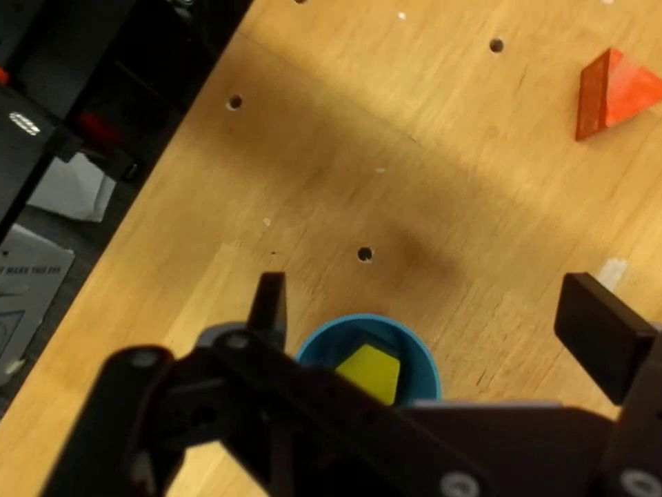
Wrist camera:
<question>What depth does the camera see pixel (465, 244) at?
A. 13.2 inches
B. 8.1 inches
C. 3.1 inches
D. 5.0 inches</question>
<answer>A</answer>
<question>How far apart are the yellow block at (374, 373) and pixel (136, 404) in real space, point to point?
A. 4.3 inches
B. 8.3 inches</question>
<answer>B</answer>
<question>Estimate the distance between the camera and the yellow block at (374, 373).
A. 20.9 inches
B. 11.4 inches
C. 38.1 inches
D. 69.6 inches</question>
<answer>B</answer>
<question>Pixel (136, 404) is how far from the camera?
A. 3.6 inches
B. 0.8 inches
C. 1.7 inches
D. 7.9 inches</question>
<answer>A</answer>
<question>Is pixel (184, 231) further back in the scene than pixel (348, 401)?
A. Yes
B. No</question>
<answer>A</answer>
